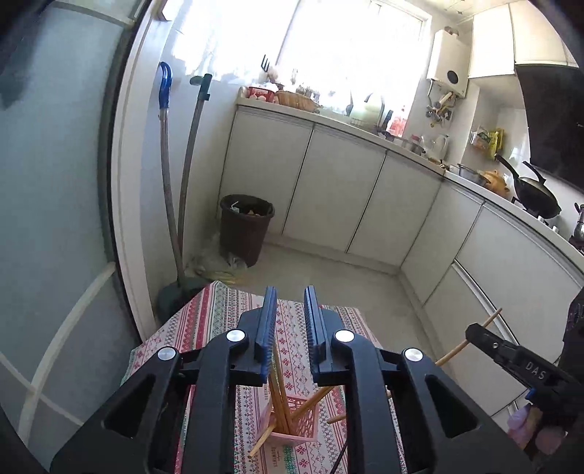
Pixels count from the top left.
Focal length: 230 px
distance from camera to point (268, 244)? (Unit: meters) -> roughly 1.336 meters
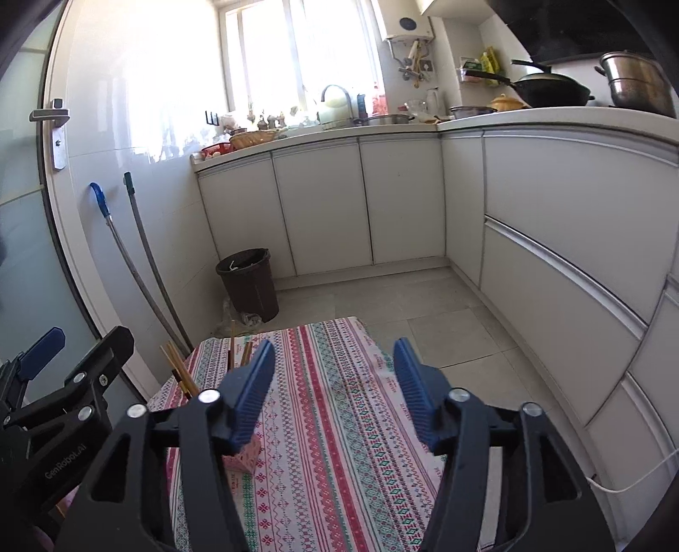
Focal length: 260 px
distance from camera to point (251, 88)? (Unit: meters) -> roughly 1.445 meters
